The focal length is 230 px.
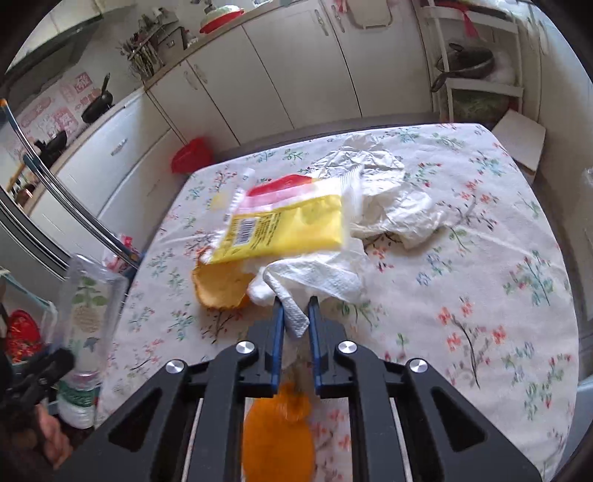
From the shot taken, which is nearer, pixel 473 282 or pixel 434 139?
pixel 473 282

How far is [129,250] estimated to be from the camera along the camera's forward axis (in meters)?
0.637

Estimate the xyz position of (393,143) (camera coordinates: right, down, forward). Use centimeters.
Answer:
(11.4, -12.4, 23.0)

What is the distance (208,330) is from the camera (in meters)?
0.187

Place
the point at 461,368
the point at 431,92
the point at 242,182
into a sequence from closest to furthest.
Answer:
1. the point at 461,368
2. the point at 242,182
3. the point at 431,92

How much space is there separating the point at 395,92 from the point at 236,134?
0.910 m

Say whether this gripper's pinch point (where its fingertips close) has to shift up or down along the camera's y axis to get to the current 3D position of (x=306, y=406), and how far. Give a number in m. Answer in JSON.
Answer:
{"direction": "down", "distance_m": 0.064}

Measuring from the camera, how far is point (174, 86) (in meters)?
0.923

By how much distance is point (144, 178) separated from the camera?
3.418ft

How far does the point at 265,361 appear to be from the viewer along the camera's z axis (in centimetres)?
7.4

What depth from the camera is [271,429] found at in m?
0.113

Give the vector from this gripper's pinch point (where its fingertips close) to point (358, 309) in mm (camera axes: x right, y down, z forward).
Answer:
(42, 5, 22)

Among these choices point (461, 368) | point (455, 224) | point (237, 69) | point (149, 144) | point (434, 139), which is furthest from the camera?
point (149, 144)

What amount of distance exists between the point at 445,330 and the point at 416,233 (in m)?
0.074

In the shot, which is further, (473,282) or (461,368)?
(473,282)

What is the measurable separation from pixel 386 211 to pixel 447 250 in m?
0.058

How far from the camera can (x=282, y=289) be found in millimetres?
111

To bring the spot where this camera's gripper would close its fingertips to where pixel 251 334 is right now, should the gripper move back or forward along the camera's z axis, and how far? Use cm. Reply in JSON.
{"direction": "back", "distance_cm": 4.0}

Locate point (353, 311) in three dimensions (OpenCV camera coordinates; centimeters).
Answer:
(4.0, 4.4, 15.2)

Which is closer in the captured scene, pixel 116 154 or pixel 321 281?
pixel 321 281

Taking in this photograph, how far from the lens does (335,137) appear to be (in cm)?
27.9

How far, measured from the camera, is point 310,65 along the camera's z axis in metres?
0.788

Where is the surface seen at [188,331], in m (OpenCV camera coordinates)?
(-0.105, 0.080, 0.194)

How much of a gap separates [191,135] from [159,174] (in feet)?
1.075

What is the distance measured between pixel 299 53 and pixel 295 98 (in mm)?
249

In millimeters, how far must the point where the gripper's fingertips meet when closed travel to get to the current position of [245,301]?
60

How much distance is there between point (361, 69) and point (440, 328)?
106.7cm
